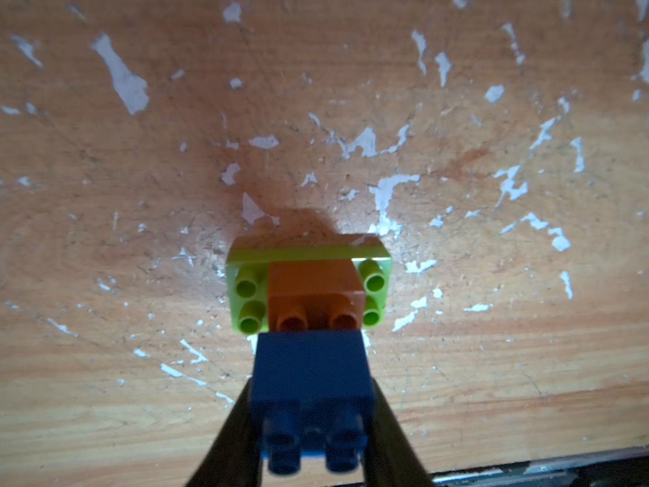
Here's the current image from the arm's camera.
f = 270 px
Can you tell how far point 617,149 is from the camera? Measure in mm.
113 mm.
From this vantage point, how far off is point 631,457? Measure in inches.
The camera is 9.5 in from point 631,457.
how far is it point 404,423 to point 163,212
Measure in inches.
That's roughly 6.8 in.
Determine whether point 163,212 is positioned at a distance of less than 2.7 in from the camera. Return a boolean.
False
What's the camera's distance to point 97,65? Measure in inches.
2.9 in or so.
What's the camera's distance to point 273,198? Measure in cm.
About 9.9 cm.
